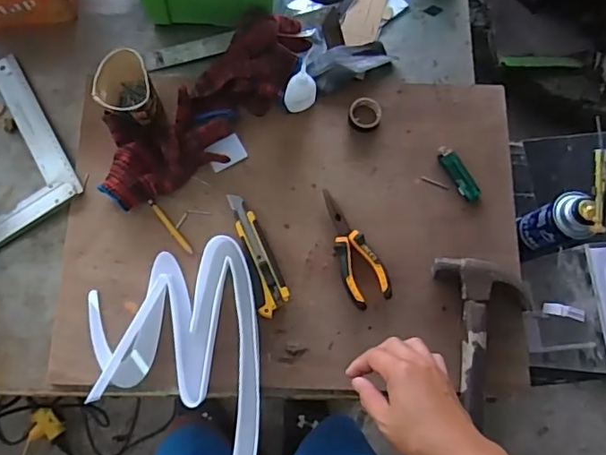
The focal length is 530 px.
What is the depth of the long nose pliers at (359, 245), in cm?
69.4
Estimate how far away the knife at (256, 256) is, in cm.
69.3
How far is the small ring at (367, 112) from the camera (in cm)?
73.6
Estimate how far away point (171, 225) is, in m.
0.699
